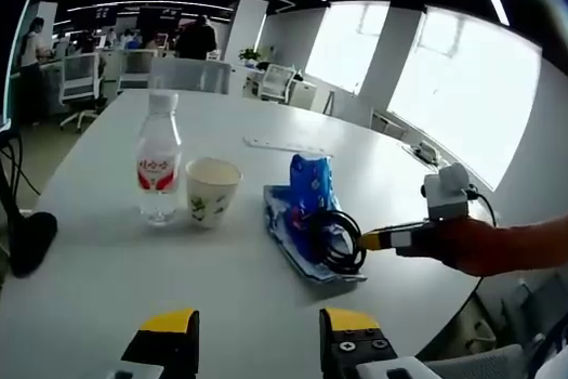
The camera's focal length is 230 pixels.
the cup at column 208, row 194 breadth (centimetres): 5.9
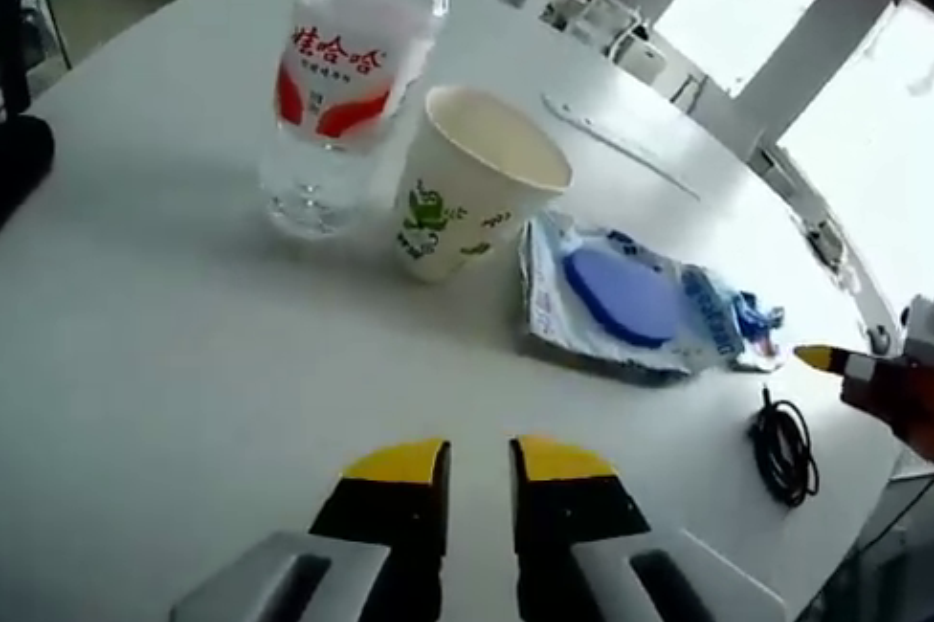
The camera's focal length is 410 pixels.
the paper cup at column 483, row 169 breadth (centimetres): 6.1
